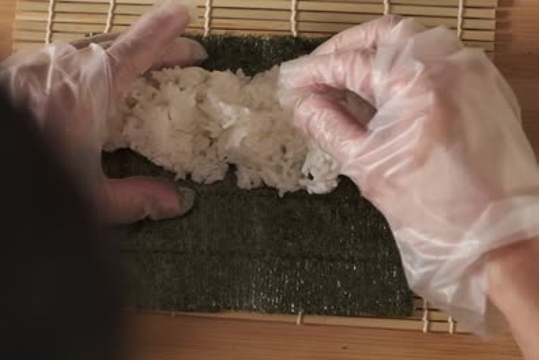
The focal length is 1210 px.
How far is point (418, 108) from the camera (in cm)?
60.0
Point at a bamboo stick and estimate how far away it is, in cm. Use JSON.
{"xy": [227, 23], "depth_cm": 69.9}
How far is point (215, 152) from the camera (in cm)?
67.3
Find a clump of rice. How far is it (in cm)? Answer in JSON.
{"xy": [219, 130], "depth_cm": 67.0}
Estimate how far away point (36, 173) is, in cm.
37.2
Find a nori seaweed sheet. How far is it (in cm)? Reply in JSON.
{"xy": [262, 235], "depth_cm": 66.6}
